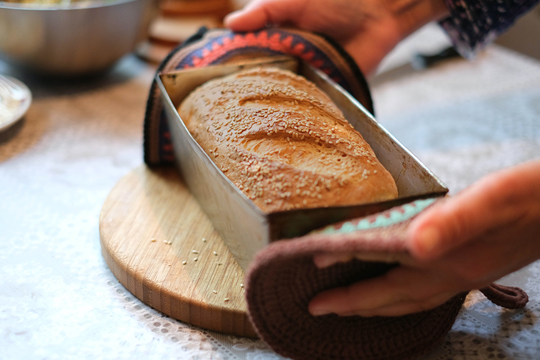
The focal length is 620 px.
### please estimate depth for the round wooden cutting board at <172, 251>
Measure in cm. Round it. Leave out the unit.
47

